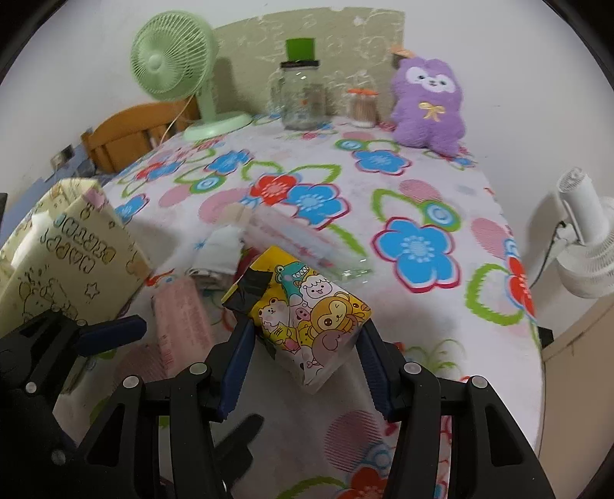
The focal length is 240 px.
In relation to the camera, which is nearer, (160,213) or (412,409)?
(412,409)

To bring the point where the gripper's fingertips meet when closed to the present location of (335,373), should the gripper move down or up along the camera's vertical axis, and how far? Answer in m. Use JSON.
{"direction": "down", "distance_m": 0.027}

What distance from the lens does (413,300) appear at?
151 millimetres

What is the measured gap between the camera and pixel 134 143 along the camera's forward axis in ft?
2.238

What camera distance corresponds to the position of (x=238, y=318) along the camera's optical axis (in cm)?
12.2

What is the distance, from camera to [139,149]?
701 millimetres

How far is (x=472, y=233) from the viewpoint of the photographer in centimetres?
19.3

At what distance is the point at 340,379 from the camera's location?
0.397 ft

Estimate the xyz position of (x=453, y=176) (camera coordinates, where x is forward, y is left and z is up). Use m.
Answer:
(0.270, -0.208, 0.121)

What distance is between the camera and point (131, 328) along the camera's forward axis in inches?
4.69

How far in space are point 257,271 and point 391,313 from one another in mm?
90

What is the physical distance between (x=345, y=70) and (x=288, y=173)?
0.345 meters

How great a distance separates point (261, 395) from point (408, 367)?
0.083m

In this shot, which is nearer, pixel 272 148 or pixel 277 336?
pixel 277 336

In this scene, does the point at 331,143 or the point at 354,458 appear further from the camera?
the point at 331,143

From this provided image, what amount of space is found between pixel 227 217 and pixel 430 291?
181 mm

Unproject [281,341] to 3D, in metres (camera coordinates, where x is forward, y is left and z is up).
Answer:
(0.109, 0.011, -0.038)

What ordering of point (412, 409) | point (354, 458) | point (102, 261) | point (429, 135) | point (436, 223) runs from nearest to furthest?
1. point (412, 409)
2. point (354, 458)
3. point (102, 261)
4. point (436, 223)
5. point (429, 135)

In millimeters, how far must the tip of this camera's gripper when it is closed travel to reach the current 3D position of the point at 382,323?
50

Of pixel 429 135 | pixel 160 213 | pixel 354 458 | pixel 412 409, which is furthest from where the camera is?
pixel 429 135

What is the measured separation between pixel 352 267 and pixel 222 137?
0.422m

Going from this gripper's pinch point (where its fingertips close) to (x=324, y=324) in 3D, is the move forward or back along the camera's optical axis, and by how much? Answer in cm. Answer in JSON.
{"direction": "back", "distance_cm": 2.3}

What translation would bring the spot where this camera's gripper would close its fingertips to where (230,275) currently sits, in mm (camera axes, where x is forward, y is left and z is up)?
(32, 54, 28)

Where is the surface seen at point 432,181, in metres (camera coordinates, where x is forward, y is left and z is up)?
(0.258, -0.162, 0.104)

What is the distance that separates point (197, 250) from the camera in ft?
0.644

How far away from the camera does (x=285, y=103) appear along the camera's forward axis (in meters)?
0.364

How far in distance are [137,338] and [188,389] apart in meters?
0.098
